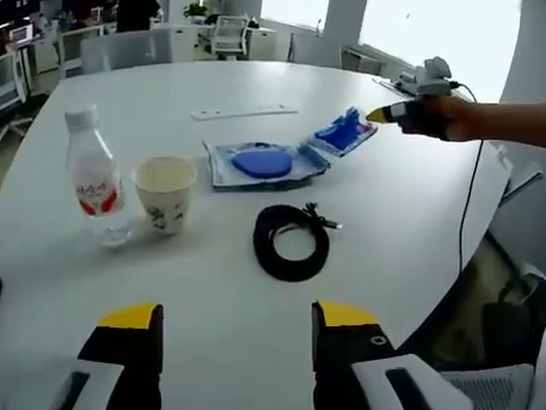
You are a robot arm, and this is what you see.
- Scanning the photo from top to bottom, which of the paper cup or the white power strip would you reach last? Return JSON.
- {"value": "the paper cup"}
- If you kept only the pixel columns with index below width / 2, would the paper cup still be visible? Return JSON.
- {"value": "yes"}
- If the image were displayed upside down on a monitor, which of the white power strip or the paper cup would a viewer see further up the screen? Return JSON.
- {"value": "the paper cup"}
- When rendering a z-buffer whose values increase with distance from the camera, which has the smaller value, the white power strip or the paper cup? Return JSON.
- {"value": "the paper cup"}
